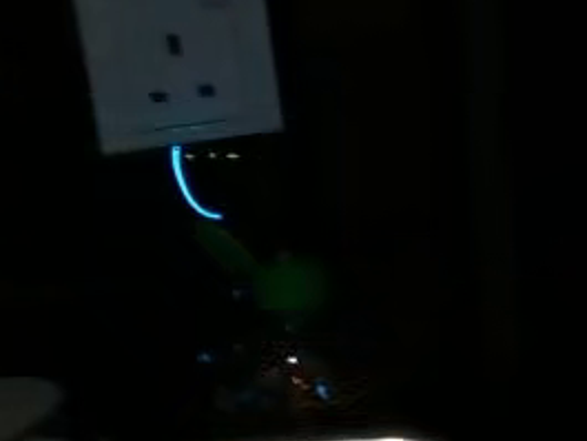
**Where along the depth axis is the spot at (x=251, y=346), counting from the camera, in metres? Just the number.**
0.350

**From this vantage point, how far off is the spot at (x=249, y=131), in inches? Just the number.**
16.0

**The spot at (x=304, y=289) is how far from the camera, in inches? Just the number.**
13.7

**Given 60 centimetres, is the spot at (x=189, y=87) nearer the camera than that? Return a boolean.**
True

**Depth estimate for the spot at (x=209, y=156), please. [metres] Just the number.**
0.404

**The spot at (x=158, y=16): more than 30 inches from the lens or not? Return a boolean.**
False

